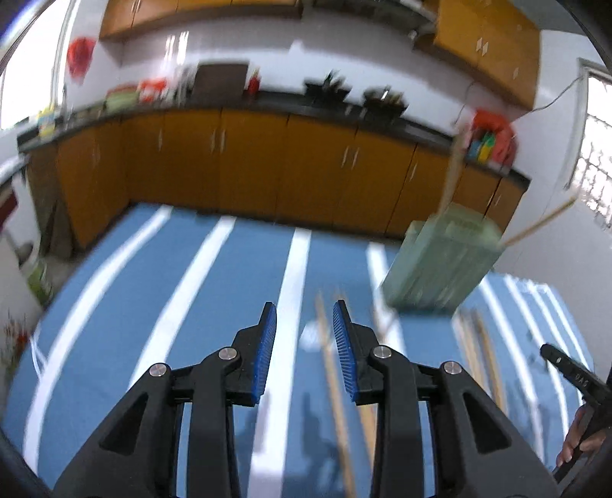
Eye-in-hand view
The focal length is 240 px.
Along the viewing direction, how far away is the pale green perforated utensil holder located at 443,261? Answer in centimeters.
That's 24.7 centimeters.
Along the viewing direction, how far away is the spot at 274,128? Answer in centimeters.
That's 117.9 centimeters.
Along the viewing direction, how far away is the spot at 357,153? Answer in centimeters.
That's 126.8 centimeters.
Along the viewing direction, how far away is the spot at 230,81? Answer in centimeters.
That's 139.4 centimeters.
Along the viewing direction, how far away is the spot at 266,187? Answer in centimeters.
That's 140.2 centimeters.
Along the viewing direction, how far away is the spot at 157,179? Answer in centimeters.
That's 133.7 centimeters.
